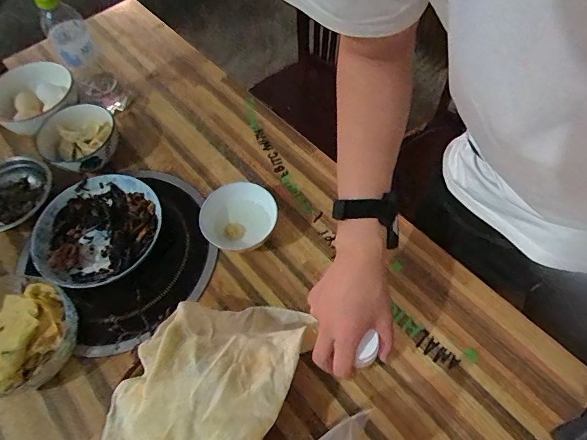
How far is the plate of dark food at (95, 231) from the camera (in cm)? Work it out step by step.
Edges: (32, 231), (160, 231)
Real span ≈ 20.2 cm
Apparent span = 160 - 32 = 128 px
Focal length ≈ 390 px
Depth = focal length * real span / apparent span = 390 * 20.2 / 128 = 61.5 cm
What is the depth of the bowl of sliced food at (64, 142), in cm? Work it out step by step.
Edges: (34, 138), (118, 138)
Real span ≈ 14.7 cm
Apparent span = 118 - 34 = 84 px
Depth = focal length * real span / apparent span = 390 * 14.7 / 84 = 68.2 cm
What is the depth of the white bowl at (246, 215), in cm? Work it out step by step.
Edges: (198, 216), (278, 216)
Real span ≈ 12.2 cm
Apparent span = 278 - 198 = 80 px
Depth = focal length * real span / apparent span = 390 * 12.2 / 80 = 59.5 cm
